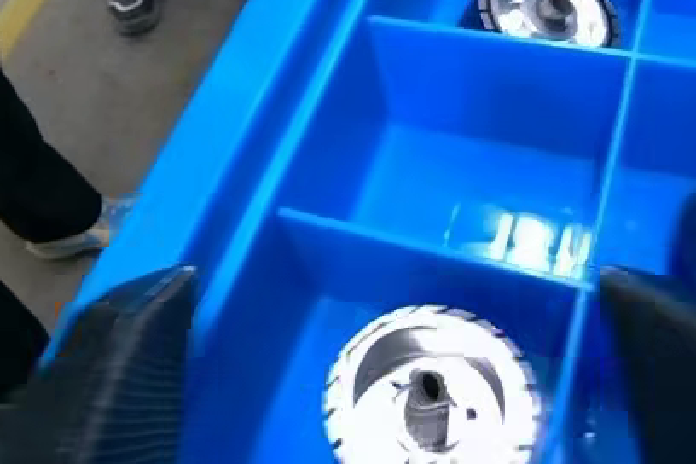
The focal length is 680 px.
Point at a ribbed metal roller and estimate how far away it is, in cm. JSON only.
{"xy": [432, 400], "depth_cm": 10.2}
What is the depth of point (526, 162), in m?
0.15
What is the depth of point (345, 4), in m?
0.14
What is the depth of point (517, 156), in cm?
15.2
